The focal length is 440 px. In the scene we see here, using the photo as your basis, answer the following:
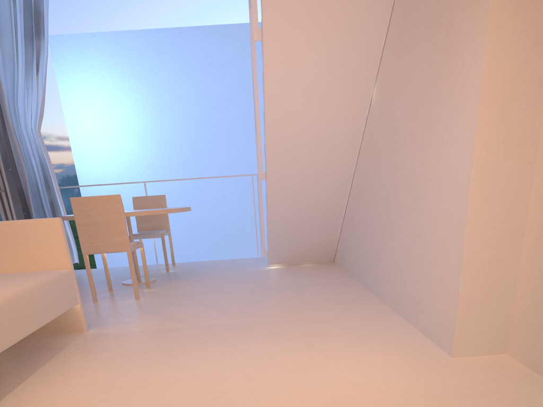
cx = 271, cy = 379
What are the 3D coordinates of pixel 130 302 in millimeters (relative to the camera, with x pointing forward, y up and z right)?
(1783, 311, -578)

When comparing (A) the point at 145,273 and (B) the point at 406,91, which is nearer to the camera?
(B) the point at 406,91

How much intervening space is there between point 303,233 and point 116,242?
91cm

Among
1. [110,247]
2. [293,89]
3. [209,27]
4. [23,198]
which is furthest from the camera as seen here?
[209,27]

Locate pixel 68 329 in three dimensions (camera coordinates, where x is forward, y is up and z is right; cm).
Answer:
(139, 16, -65)

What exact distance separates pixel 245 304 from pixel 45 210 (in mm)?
1713

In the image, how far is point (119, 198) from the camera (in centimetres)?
167

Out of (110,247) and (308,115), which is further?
(110,247)

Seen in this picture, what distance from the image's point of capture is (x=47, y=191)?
8.19ft

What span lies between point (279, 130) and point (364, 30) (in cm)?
41

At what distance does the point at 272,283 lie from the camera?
197cm

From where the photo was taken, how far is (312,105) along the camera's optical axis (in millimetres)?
1488

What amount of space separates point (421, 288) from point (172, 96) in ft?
27.2

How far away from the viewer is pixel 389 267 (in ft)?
4.69

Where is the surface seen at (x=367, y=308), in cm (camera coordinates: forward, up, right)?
(146, 24, 32)

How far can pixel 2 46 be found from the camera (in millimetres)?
2232

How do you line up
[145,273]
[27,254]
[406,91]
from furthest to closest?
[145,273] > [27,254] > [406,91]

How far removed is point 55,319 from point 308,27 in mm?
1142

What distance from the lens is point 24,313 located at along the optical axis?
1038 mm

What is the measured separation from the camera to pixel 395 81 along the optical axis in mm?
1246

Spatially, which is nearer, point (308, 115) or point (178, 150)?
point (308, 115)

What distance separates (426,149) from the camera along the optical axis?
107cm

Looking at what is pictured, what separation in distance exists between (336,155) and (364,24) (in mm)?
477
